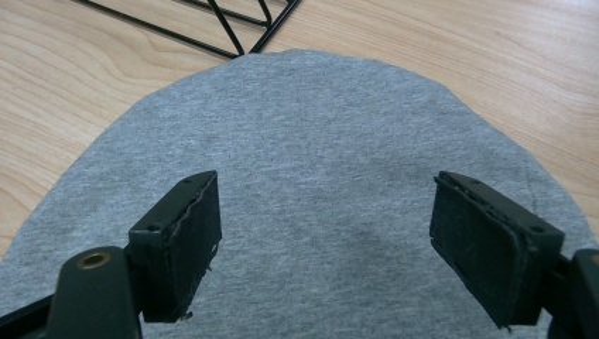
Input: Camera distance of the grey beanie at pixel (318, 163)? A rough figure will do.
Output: That's 0.15 m.
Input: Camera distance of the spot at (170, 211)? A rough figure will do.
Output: That's 0.07 m.
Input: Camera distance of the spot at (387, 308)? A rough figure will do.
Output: That's 0.12 m.
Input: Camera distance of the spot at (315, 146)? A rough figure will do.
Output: That's 0.15 m.
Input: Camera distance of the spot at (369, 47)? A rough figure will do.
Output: That's 0.19 m.
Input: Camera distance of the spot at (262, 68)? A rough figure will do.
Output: That's 0.17 m.
